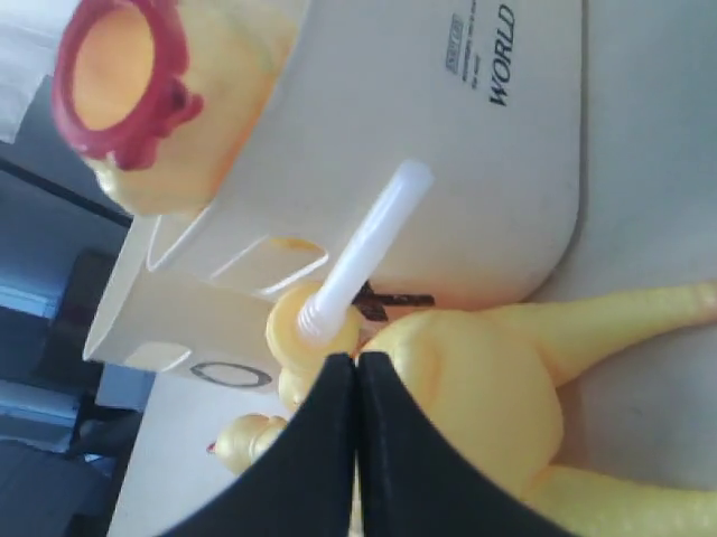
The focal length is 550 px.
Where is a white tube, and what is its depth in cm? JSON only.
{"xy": [322, 318], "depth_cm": 21.4}
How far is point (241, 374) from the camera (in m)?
0.386
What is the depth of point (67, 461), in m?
1.687
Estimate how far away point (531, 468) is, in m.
0.174
